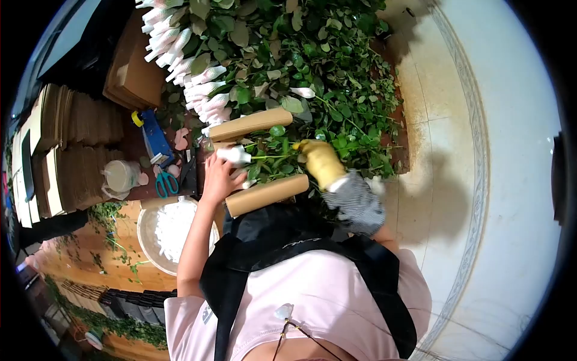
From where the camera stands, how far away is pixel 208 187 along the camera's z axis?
17.21 inches

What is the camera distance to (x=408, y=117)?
858 mm

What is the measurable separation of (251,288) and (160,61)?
48.6cm

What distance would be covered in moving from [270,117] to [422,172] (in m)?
0.88

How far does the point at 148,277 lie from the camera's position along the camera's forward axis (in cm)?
117.9

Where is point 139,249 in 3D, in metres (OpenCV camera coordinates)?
(-1.315, 0.636, 1.194)

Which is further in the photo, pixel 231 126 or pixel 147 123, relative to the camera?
pixel 147 123

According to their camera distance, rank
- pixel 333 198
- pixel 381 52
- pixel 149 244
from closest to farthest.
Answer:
pixel 333 198 < pixel 381 52 < pixel 149 244

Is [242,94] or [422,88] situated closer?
[242,94]

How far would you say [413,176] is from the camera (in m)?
0.89

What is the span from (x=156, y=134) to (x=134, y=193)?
0.724 ft

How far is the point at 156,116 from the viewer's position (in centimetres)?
49.9

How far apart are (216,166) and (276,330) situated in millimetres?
388

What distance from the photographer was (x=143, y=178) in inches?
19.55

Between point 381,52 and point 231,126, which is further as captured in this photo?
point 381,52

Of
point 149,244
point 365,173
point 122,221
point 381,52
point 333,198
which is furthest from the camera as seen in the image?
point 122,221

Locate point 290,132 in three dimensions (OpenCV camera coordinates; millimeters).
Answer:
(16, -144, 555)

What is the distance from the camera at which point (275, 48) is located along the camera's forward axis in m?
0.40

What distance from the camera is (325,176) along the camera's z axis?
1.335 ft

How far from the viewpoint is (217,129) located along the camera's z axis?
16.59 inches

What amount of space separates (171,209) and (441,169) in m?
1.66

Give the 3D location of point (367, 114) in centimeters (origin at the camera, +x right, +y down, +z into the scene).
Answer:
(32.1, -25.0, 63.4)

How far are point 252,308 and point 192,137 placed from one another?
1.765 ft
